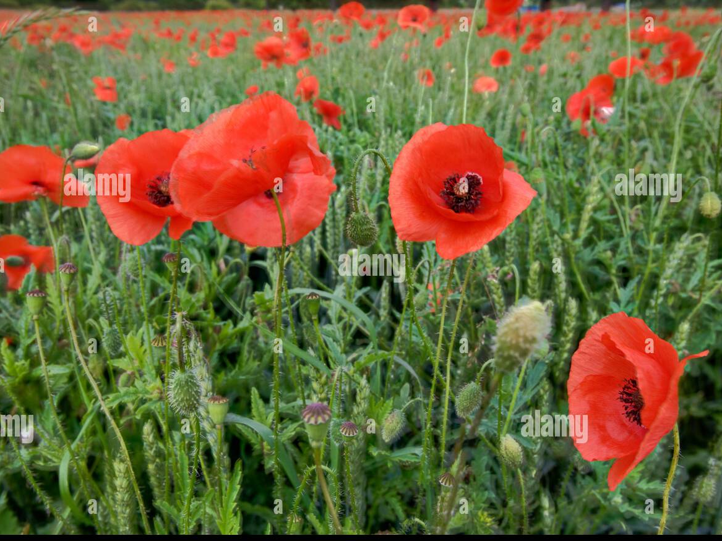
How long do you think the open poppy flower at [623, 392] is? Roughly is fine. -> It comes to about 7 centimetres.
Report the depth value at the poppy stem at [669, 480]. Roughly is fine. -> It's roughly 30 centimetres from the lens.
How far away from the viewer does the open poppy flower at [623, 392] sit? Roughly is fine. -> Roughly 32 centimetres from the viewpoint.
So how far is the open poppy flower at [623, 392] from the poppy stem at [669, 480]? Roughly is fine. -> Estimated: 4 centimetres.
